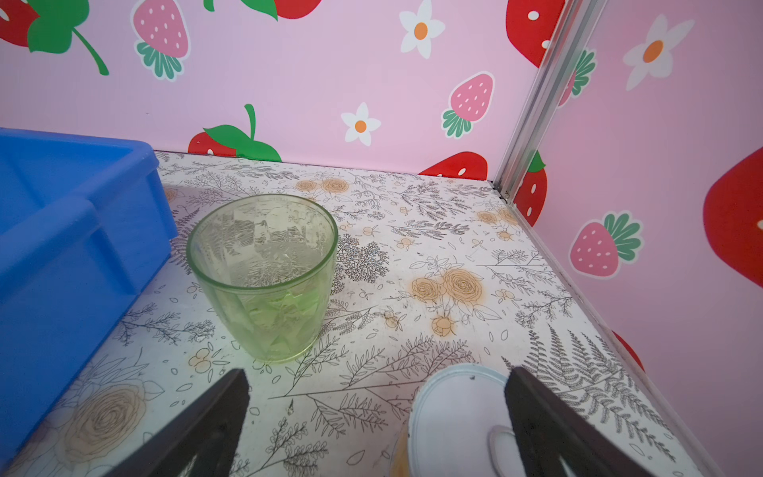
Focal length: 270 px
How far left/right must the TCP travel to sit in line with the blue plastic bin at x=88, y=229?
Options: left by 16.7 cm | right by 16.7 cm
left by 16.7 cm

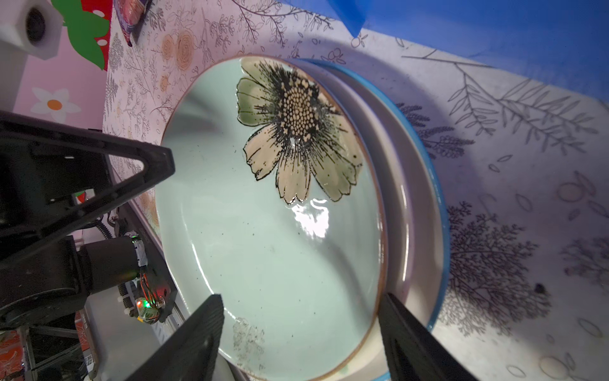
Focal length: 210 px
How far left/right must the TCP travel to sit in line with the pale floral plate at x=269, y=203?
left by 1.9 cm

